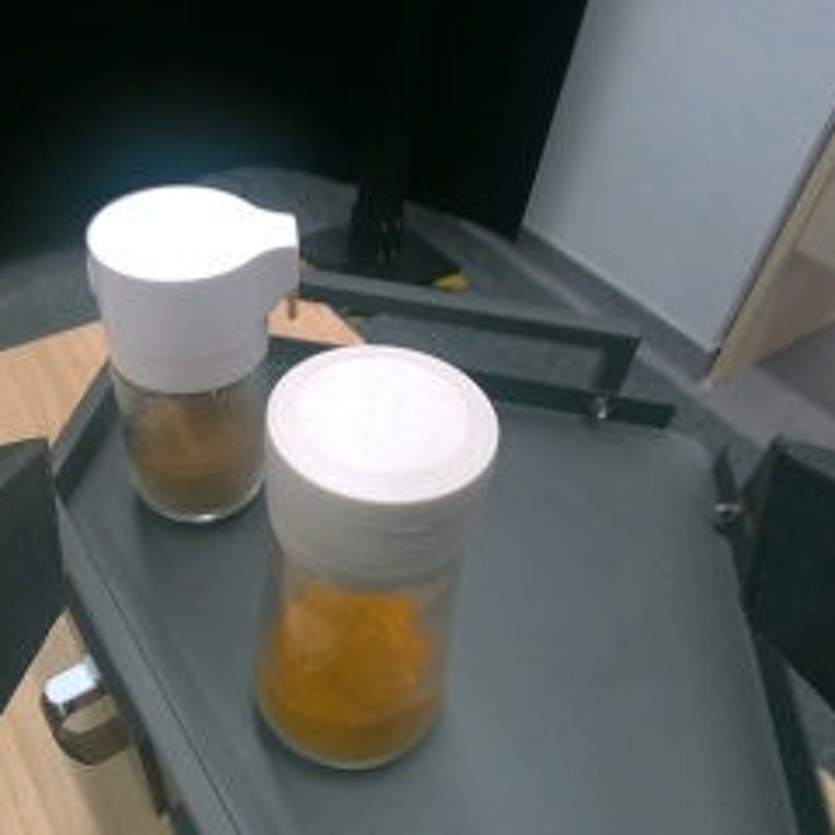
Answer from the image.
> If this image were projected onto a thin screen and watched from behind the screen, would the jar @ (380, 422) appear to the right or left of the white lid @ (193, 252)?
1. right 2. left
2
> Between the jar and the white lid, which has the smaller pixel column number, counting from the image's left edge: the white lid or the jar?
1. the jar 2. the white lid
2
